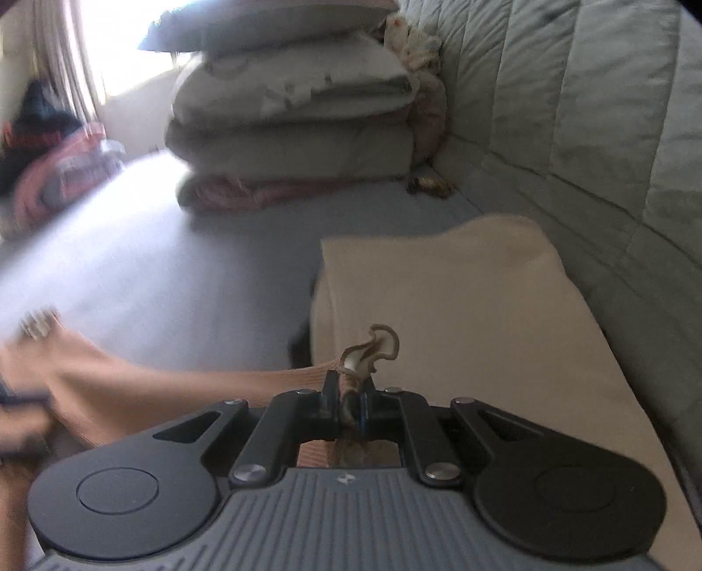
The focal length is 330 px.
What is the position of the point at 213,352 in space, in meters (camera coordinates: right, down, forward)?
(-0.129, 0.053, 0.296)

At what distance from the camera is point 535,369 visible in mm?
178

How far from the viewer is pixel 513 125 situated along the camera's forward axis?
0.35 m

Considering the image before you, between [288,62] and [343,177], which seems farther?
[343,177]

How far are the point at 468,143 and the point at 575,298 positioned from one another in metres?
0.37

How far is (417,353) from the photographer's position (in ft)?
0.65

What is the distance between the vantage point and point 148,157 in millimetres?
1175

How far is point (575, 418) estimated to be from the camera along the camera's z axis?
14.9cm

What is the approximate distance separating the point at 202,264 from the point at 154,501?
1.378 feet

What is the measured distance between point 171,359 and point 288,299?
0.457 feet

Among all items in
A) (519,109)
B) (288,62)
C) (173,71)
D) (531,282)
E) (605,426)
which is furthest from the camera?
(173,71)

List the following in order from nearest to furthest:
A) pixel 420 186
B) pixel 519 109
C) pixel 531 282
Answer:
pixel 531 282 < pixel 519 109 < pixel 420 186

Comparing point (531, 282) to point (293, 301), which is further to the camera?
point (293, 301)

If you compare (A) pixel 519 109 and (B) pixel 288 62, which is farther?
(B) pixel 288 62

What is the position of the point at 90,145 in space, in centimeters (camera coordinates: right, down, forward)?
(-108.6, -64.7, 95.2)

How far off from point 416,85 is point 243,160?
12.28 inches

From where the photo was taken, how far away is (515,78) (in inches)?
12.69

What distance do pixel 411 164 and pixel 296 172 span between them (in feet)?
0.68

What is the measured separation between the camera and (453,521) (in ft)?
0.14

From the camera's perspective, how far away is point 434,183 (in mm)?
496

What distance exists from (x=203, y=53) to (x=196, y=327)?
42.4cm

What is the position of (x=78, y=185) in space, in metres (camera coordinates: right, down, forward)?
(-1.089, -0.457, 0.932)

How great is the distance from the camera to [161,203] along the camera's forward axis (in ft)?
2.14
